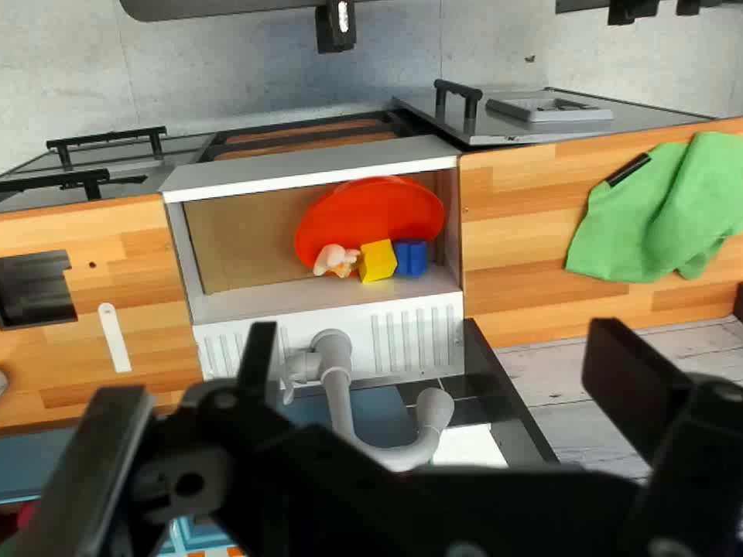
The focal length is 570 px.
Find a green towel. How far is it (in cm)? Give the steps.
Location: (656, 227)
Edges: (666, 274), (671, 143)
Size in pixels = sqrt((671 - 666)^2 + (274 - 143)^2) = 131 px
True size: about 15.3 cm
Depth = focal length * true size / size in pixels = 570 * 15.3 / 131 = 66.6 cm
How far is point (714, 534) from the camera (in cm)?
7.3
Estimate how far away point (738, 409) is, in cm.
11.1
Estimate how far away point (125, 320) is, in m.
0.688
